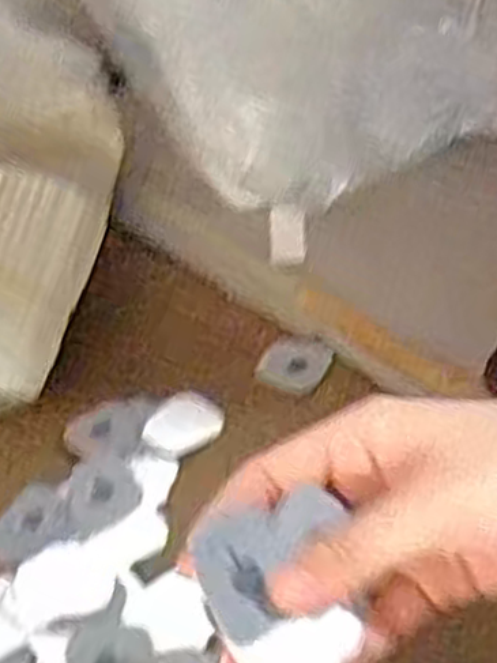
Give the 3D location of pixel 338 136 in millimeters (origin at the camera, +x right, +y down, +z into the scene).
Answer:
(43, -93, 490)

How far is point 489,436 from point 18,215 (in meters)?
0.304

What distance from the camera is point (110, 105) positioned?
0.624 meters

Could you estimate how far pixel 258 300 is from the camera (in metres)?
0.577

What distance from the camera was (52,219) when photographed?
0.534 metres

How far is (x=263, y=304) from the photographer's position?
0.574 m

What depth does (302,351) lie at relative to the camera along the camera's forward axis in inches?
21.51

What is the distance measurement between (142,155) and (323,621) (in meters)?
0.401

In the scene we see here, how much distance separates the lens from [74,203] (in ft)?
1.778

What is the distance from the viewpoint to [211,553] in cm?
29.8

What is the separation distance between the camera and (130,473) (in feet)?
1.668

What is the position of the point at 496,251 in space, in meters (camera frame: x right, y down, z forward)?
(0.136, -0.044, 0.557)

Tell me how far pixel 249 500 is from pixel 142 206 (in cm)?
35.7

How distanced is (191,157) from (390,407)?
0.336m

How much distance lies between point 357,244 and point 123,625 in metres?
0.242

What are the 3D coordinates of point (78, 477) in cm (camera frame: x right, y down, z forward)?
(-8.5, 7.3, 51.3)

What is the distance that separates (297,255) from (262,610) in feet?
1.004

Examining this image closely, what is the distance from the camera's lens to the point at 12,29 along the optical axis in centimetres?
58.2
